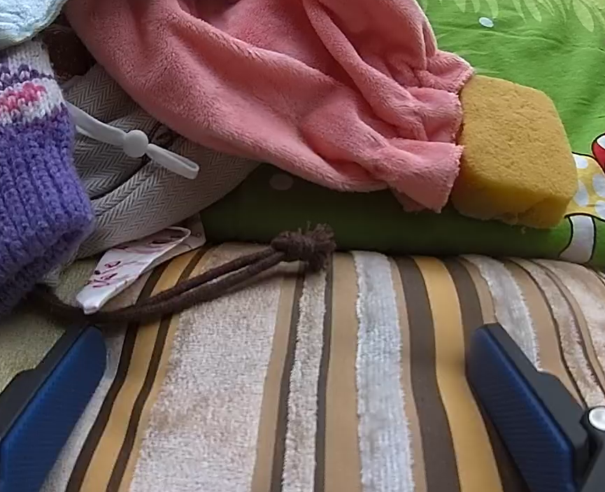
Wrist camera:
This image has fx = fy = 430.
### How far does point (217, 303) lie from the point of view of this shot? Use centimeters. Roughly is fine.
Roughly 12 cm.

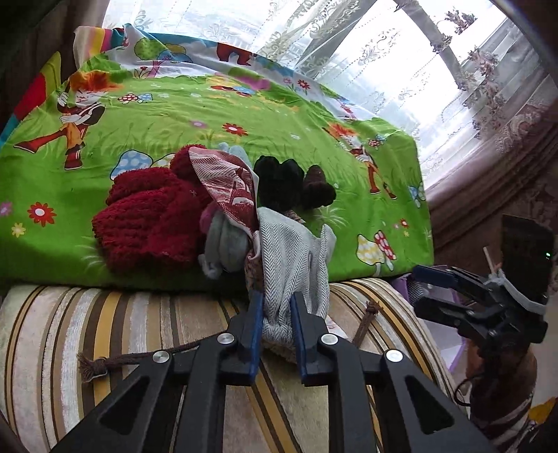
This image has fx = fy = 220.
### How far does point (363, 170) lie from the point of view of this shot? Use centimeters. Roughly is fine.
Roughly 45 cm.

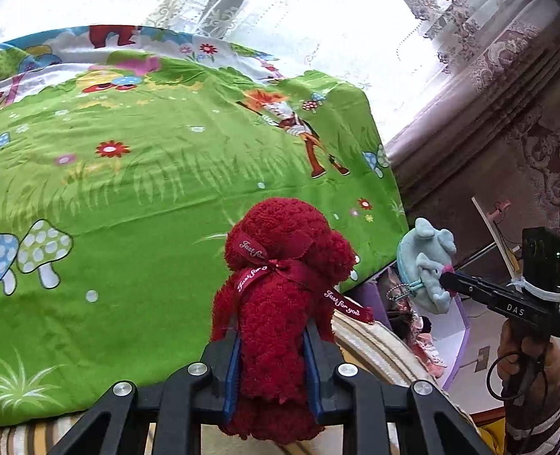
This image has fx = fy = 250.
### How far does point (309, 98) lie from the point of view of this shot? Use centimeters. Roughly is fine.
Roughly 51 cm.

